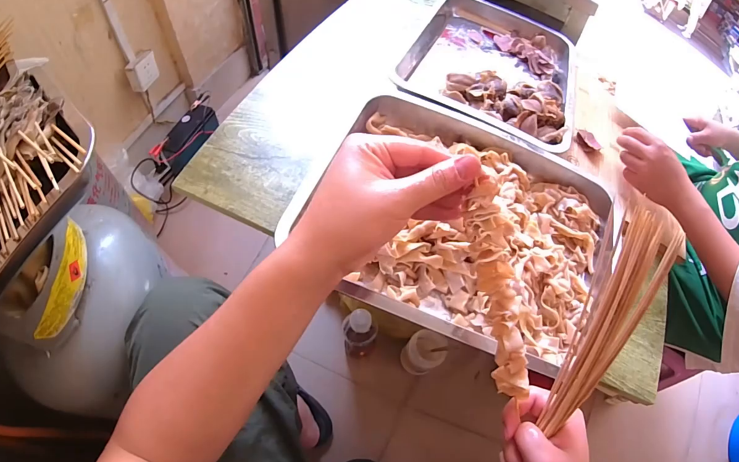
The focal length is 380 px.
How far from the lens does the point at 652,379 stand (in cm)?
34.0

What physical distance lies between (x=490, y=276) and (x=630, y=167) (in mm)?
342

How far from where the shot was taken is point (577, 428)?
0.791 feet

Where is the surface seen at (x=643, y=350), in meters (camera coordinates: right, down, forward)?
(0.343, 0.138, 0.362)

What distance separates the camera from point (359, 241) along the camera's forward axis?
251 millimetres

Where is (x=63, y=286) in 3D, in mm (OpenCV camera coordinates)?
(-324, 52, 304)

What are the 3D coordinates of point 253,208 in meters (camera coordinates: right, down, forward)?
(-0.127, -0.025, 0.403)

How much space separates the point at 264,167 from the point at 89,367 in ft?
1.038

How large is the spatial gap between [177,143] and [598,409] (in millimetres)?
1402

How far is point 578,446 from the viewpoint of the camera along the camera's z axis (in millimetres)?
232

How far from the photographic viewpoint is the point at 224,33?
1071mm

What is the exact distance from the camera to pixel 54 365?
1.012ft

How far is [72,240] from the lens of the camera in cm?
33.1

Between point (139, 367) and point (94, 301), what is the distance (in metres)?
0.103

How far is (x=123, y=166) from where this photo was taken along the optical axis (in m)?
0.838

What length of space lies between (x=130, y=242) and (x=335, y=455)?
2.075 feet

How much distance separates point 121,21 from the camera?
2.323 feet
